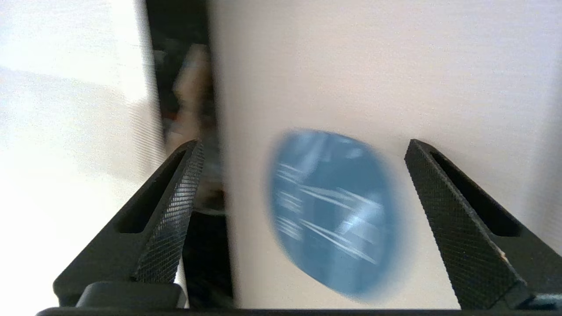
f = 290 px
1. Tell me if the sticker at pixel (333, 211) is wider than 20mm.
Yes.
2. Please report the distance between the lens and the sticker at pixel (333, 211). (in mm) Number only.
119
